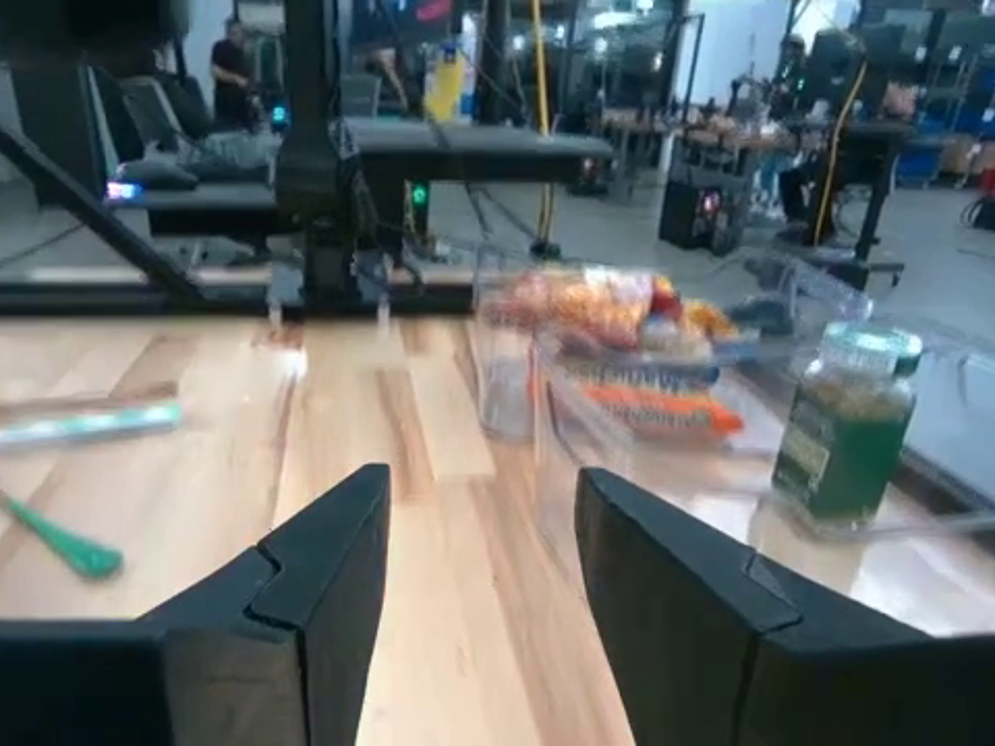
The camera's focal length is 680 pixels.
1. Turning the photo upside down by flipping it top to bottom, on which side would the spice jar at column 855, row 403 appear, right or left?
right
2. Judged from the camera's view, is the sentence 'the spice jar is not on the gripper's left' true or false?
true
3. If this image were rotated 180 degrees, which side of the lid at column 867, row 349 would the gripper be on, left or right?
right
